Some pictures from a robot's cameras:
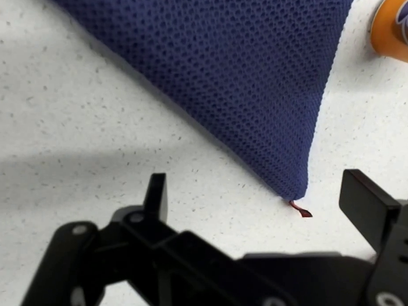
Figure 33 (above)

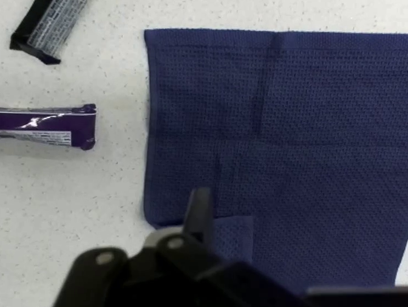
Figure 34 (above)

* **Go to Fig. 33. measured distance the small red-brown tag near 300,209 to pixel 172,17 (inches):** 9.7
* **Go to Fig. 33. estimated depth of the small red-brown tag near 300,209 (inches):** 13.8
